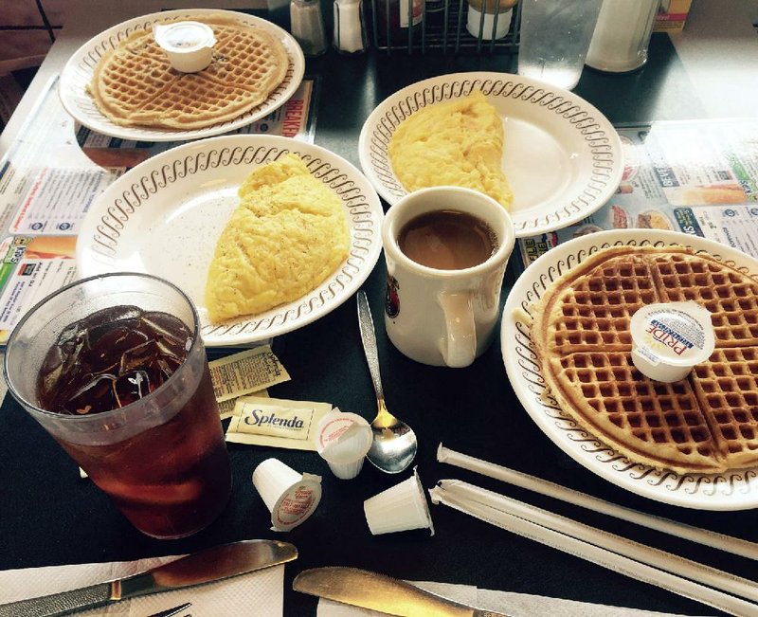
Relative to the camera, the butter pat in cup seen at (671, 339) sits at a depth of 56.6 centimeters.
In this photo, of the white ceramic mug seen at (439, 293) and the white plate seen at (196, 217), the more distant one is the white plate.
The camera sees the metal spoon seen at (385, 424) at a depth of 58.4 centimeters.
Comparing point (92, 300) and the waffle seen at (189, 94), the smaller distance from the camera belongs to point (92, 300).
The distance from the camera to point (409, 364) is 62.6 centimeters.
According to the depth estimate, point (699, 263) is 63.1 centimeters from the camera.
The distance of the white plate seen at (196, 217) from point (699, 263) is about 37.5 centimeters.
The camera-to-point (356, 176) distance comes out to 71.1 centimeters.
